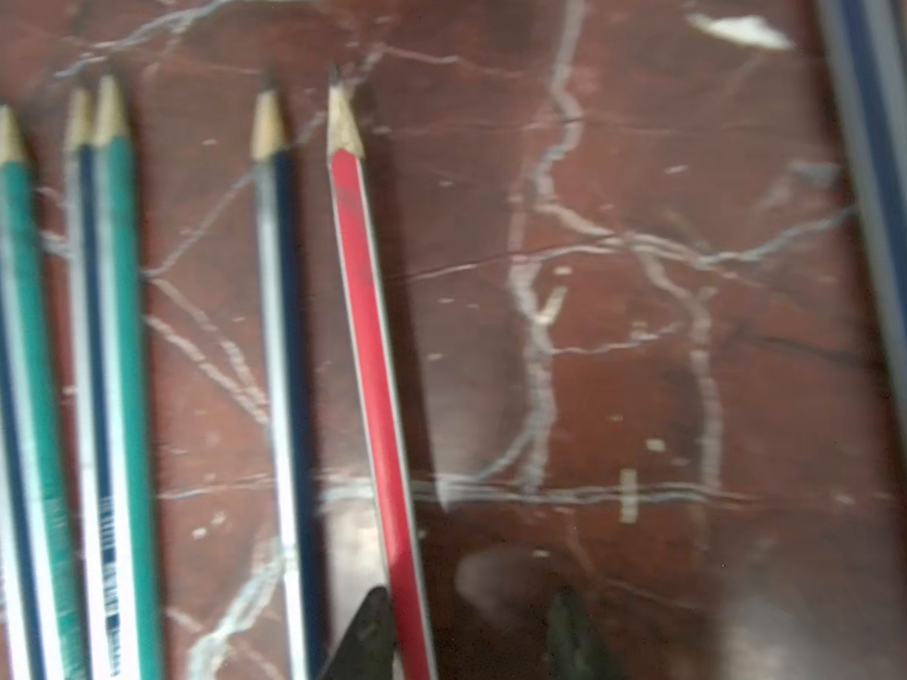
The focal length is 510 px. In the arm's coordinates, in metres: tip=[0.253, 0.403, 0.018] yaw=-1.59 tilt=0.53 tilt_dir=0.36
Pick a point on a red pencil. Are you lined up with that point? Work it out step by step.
Red pencil: pixel (374, 364)
Going straight down, the gripper lands at: (476, 600)
Offset right in the picture ≈ -0.019 m
Offset up in the picture ≈ 0.044 m
Picture right, in the arm's axes = (cos(yaw), sin(yaw)) = (cos(-1.59), sin(-1.59)) = (-0.019, -1.000)
Picture up, in the arm's axes = (-sin(yaw), cos(yaw)) = (1.000, -0.019)
Move = offset right × picture right + offset up × picture up = -0.019 × (-0.019, -1.000) + 0.044 × (1.000, -0.019) = (0.044, 0.018) m
Target = tip + move = (0.253, 0.403) + (0.044, 0.018) = (0.297, 0.421) m
Distance to move = √(0.044² + 0.018²) = 0.048 m
Lined up (within 0.02 m)? 0.048 ≥ 0.02, so no
